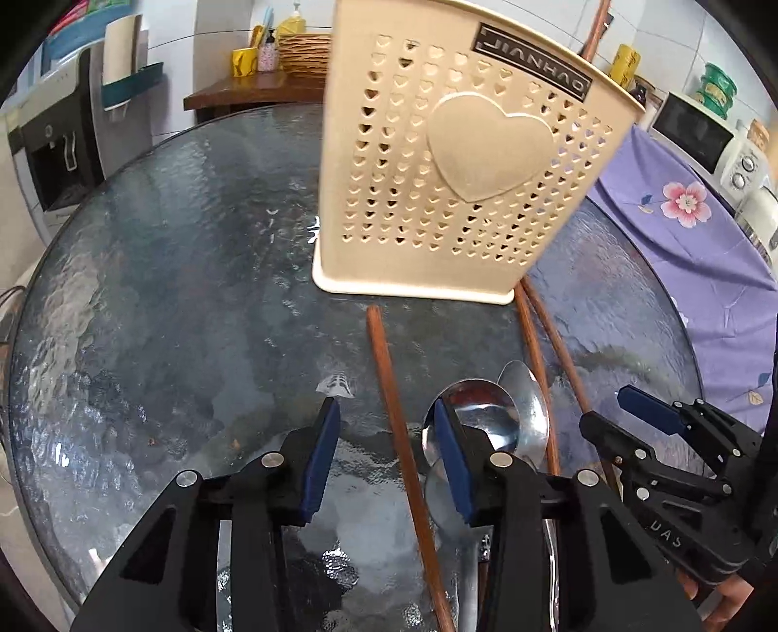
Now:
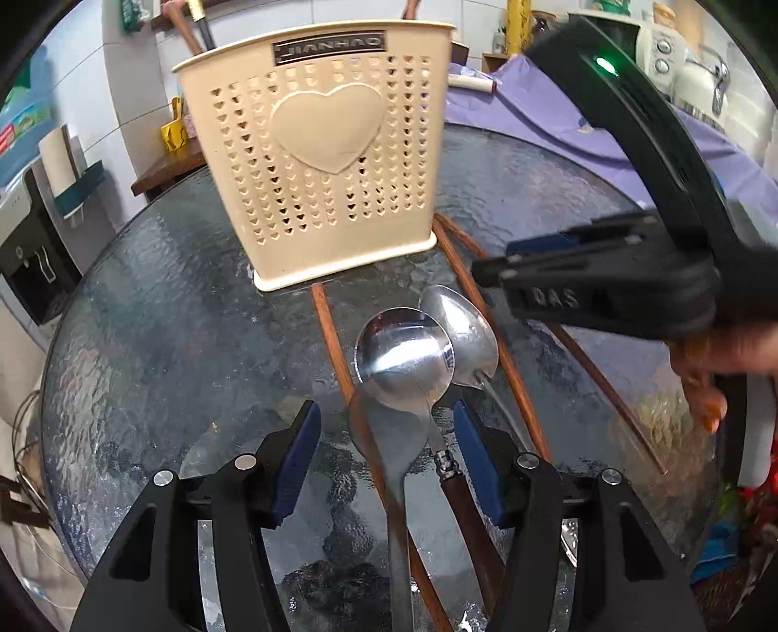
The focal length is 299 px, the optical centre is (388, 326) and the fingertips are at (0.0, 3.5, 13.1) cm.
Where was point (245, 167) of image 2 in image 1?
[372, 149]
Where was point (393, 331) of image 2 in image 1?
[477, 403]
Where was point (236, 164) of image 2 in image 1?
[363, 140]
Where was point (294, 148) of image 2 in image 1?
[441, 155]
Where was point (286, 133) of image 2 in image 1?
[442, 133]
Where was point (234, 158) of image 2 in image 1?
[365, 132]
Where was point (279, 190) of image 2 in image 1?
[397, 191]
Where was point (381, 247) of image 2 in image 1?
[463, 288]
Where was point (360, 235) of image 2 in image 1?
[450, 269]
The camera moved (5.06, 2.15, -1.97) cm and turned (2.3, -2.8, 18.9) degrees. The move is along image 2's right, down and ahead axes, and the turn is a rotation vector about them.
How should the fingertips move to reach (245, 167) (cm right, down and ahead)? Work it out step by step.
Match in image 1: (372, 149)
Lens distortion: too large to triangulate
Depth by eye ≈ 12.4 cm
Right of the camera ≈ -7.3 cm
Down from the camera ≈ -8.1 cm
From the fingertips = (right, down, depth) - fingertips = (-7.3, -8.1, 12.4) - (0.0, 3.5, 13.1) = (-7.3, -11.6, -0.7) cm
Would the fingertips close on that exact spot? no
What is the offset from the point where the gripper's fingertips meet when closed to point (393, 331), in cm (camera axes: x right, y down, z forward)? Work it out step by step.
Match in image 1: (477, 403)
Lens distortion: small
Corrected for the turn = (477, 403) rotated by (-2.3, 2.8, -18.9) degrees = (517, 381)
Parallax in x = 517 - 393 = 124 px
Pixels from centre = 517 - 388 = 129 px
Depth = (focal length * move right - pixels from centre * move ahead) / parallax = (299 * 5.06 - 129 * (-1.97)) / 124 = (1512.94 - (-254.13)) / 124 = 1767.07 / 124 = 14.3 cm
Right of the camera = (x - centre x) * depth / focal length = (393 - 388) * 14.3 / 299 = 0.2 cm
Down from the camera = (y - centre y) * depth / focal length = (331 - 326) * 14.3 / 299 = 0.2 cm
From the fingertips = (right, down, depth) - fingertips = (0.2, 0.2, 14.3) - (0.0, 3.5, 13.1) = (0.2, -3.3, 1.2) cm
Would the fingertips close on that exact spot? no
